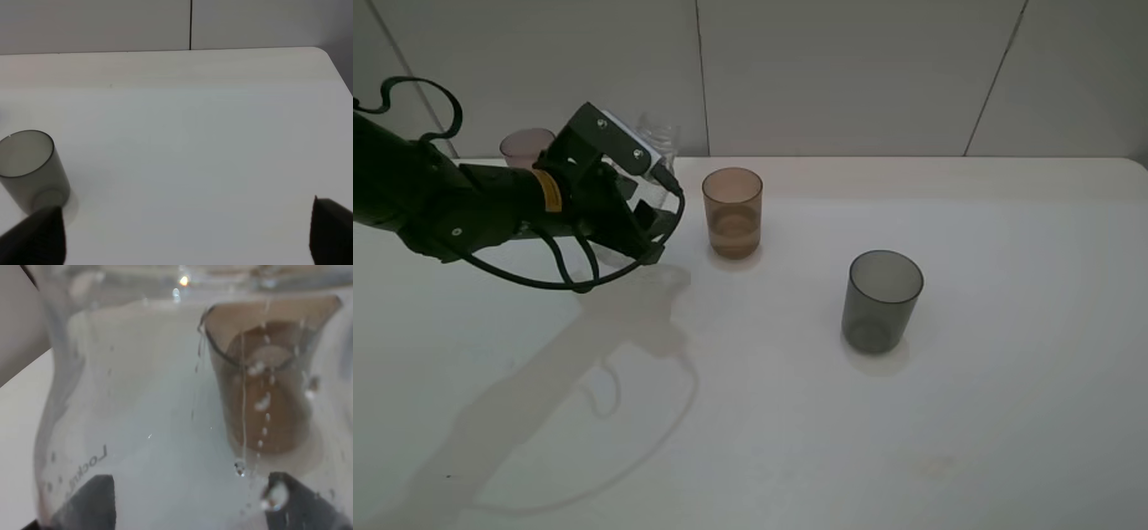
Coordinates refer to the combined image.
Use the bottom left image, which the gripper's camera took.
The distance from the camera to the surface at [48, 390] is 27.5 cm.
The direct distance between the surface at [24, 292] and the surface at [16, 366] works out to 6.6 cm.
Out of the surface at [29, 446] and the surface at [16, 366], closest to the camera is the surface at [29, 446].
